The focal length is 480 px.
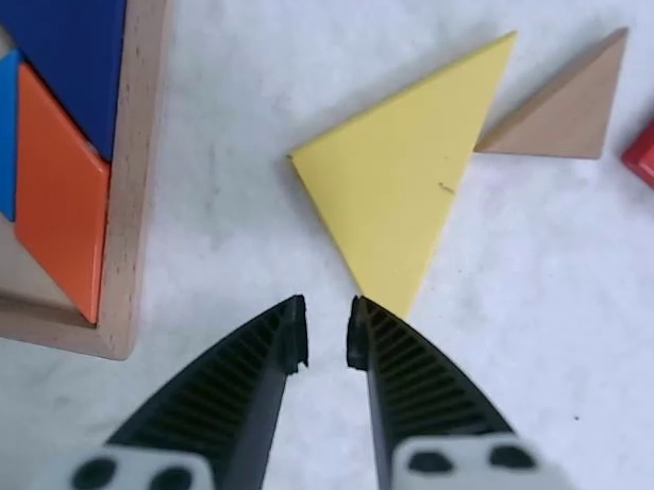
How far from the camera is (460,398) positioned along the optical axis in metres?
0.087

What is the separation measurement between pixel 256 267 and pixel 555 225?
0.090 meters

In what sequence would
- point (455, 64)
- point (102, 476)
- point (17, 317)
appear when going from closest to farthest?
1. point (102, 476)
2. point (455, 64)
3. point (17, 317)

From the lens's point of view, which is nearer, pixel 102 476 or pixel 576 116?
pixel 102 476

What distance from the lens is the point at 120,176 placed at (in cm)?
13.9

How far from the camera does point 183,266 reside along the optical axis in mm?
149

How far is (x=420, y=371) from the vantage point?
9.5cm

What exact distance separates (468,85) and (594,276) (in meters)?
0.071

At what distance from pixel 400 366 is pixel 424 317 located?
5.8 centimetres

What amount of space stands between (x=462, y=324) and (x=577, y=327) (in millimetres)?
36

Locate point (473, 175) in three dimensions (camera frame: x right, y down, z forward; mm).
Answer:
(42, -20, 139)

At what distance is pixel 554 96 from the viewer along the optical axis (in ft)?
0.413

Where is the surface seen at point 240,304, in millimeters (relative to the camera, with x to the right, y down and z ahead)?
(-27, 19, 152)

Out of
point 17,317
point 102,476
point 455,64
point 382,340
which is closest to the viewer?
point 102,476

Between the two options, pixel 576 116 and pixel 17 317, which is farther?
pixel 17 317

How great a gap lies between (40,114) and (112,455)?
0.333 ft

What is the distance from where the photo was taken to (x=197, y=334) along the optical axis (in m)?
0.156

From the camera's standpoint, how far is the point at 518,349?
0.156 meters

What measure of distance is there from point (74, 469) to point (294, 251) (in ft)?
0.283

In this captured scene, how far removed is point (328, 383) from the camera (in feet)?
0.527

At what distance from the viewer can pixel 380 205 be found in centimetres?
13.6

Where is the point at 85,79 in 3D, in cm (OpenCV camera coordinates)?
(-6.6, -4.5, 13.0)

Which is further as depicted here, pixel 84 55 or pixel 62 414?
pixel 62 414
